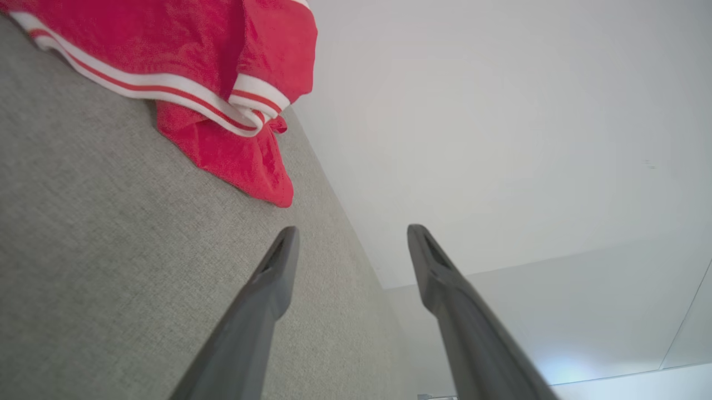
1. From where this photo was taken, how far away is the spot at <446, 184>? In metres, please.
0.607 metres
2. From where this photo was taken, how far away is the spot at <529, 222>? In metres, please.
0.656 metres
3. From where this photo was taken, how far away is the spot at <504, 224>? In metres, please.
0.664 metres
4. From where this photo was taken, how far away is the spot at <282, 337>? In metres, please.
0.226 metres
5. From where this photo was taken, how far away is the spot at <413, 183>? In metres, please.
0.615 metres
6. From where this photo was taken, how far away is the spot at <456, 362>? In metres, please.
0.066 metres
